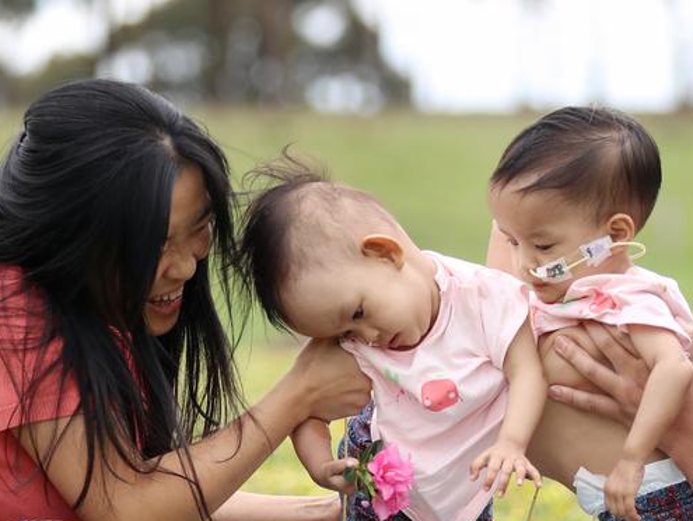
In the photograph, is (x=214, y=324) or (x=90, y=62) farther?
(x=90, y=62)

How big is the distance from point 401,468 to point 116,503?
23.0 inches

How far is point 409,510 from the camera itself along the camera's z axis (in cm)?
331

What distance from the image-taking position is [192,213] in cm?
330

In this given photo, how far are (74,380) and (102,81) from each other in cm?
64

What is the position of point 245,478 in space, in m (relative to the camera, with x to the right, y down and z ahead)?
(-0.21, 0.46, 3.36)

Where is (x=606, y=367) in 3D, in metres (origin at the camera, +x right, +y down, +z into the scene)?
(0.52, 0.21, 3.19)

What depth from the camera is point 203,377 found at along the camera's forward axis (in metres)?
3.73

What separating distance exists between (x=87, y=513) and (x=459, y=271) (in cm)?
92

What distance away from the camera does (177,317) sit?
3.55m

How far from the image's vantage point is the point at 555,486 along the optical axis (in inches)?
305

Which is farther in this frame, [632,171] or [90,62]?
[90,62]

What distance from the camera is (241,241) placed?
11.1 ft

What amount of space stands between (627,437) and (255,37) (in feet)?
144

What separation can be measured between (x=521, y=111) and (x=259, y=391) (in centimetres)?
2887

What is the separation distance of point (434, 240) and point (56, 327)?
21577 millimetres

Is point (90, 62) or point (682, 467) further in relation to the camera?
point (90, 62)

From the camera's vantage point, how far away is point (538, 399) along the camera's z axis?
125 inches

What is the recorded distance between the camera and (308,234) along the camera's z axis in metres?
3.27

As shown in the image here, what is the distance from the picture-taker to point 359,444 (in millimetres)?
3418

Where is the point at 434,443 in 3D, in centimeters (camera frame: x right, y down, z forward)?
(18, 38, 330)
